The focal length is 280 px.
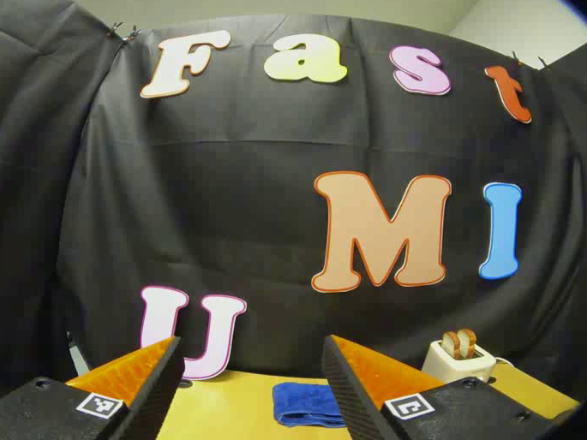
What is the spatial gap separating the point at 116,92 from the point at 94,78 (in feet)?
0.502

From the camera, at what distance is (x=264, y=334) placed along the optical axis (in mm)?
628

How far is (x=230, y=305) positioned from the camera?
2.096 feet

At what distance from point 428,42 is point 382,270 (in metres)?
0.891

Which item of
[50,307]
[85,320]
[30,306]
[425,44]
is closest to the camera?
[30,306]

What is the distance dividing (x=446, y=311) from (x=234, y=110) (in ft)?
2.674

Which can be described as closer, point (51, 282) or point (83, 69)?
point (51, 282)

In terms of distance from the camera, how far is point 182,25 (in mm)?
821

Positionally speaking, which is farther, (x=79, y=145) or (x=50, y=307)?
(x=79, y=145)

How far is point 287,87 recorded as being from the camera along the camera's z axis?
0.685m

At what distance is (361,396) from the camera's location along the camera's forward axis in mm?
83

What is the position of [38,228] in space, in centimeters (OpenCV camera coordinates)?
(-70.4, 2.6, 52.1)

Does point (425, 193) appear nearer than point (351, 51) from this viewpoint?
Yes

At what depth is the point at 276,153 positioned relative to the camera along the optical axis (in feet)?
2.110

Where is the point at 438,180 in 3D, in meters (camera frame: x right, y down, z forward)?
(0.353, -0.107, 0.592)

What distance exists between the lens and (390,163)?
2.028 feet

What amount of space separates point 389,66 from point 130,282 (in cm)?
104.9

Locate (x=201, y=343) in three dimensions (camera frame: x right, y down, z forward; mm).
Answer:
(-235, 380, 637)

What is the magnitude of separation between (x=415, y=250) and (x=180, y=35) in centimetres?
119.5

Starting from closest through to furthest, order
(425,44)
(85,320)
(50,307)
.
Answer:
(50,307)
(85,320)
(425,44)

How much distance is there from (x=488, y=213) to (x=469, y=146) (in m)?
0.203

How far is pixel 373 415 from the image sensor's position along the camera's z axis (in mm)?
68

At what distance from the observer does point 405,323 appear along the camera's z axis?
59.0cm
